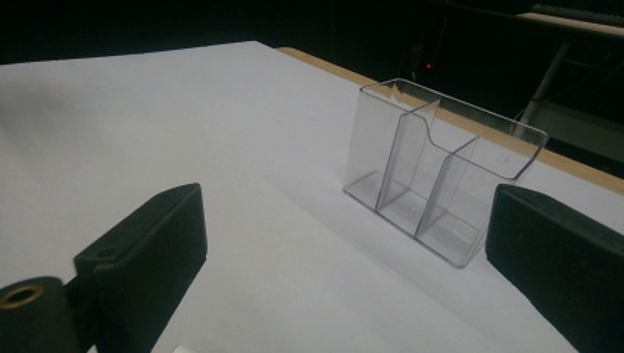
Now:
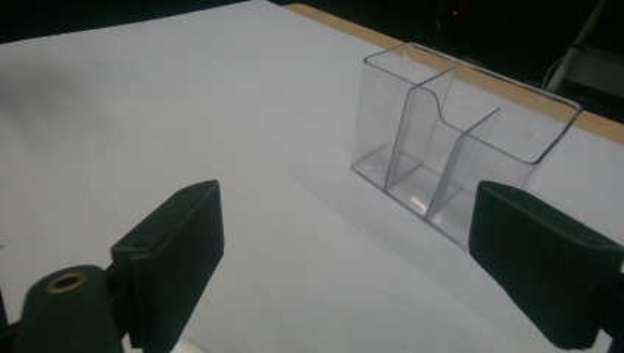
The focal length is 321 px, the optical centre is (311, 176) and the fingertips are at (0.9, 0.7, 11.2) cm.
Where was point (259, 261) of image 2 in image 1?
[255, 272]
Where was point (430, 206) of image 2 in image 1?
[419, 226]
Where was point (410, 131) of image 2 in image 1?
[401, 154]
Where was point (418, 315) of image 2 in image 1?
[414, 325]
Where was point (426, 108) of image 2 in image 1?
[416, 132]
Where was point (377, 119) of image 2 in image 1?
[370, 144]
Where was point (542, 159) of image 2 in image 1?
[519, 176]
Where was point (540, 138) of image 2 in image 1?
[515, 163]
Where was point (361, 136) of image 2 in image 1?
[353, 160]
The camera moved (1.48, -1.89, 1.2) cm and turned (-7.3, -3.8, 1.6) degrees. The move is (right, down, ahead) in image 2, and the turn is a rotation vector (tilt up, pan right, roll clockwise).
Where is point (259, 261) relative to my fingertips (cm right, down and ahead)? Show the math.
Same point in image 1: (255, 272)
Lens distortion: small
With the camera's turn undone = (255, 272) rotated by (7.3, 3.8, -1.6) degrees = (280, 229)
Disparity in y = 229 - 261 = -32 px
Pixels from centre = 229 - 176 = 53 px
Depth = (focal length * move down - pixels from centre * move ahead) / disparity = (321 * (-1.89) - 53 * 1.2) / (-32) = (-606.69 - 63.6) / (-32) = -670.29 / (-32) = 20.9 cm
Right of the camera = (x - centre x) * depth / focal length = (259 - 311) * 20.9 / 321 = -3.4 cm
Down from the camera = (y - centre y) * depth / focal length = (261 - 176) * 20.9 / 321 = 5.5 cm
From the fingertips = (right, down, depth) - fingertips = (-3.4, 5.5, 20.9) - (0.9, 0.7, 11.2) = (-4.3, 4.8, 9.7) cm
Between the fingers? no
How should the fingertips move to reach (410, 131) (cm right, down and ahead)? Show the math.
Same point in image 1: (401, 154)
Lens distortion: small
With the camera's turn undone = (401, 154) rotated by (7.3, 3.8, -1.6) degrees = (425, 108)
Disparity in y = 108 - 131 = -23 px
Pixels from centre = 108 - 176 = -68 px
Depth = (focal length * move down - pixels from centre * move ahead) / disparity = (321 * (-1.89) - (-68) * 1.2) / (-23) = (-606.69 - (-81.6)) / (-23) = -525.09 / (-23) = 22.8 cm
Right of the camera = (x - centre x) * depth / focal length = (410 - 311) * 22.8 / 321 = 7.0 cm
Down from the camera = (y - centre y) * depth / focal length = (131 - 176) * 22.8 / 321 = -3.2 cm
From the fingertips = (right, down, depth) - fingertips = (7.0, -3.2, 22.8) - (0.9, 0.7, 11.2) = (6.1, -3.9, 11.6) cm
Between the fingers? no
